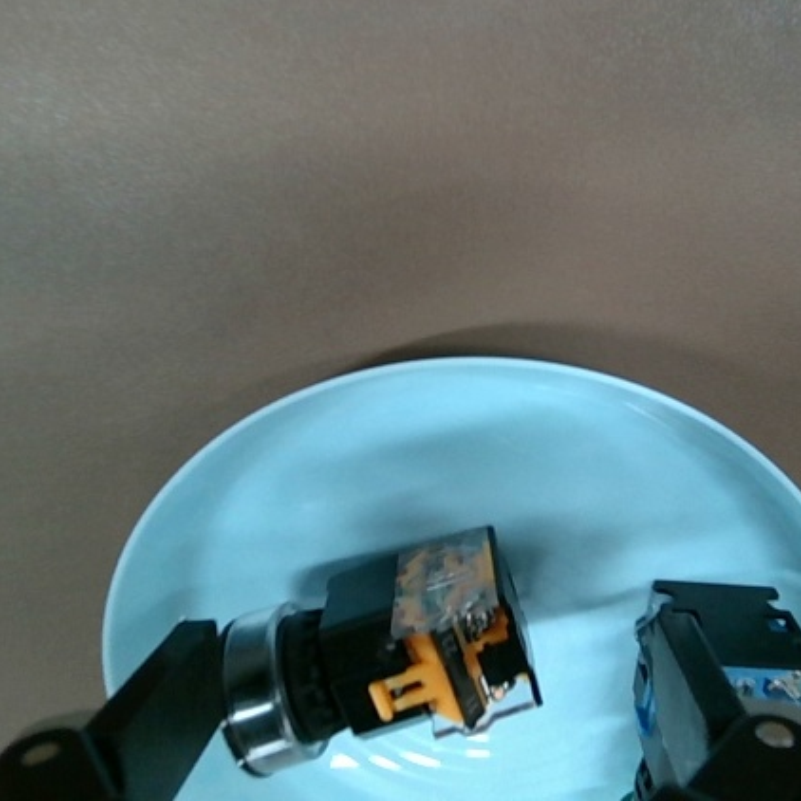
Question: Which side of the black-and-teal component @ x=735, y=644, left or right in the camera view, faces away from the orange switch @ x=414, y=644?
Answer: right

Question: If this image were projected onto a thin screen and watched from in front of the screen, would the orange switch @ x=414, y=644 appear to the right or left of the black-and-teal component @ x=735, y=644?
Answer: left

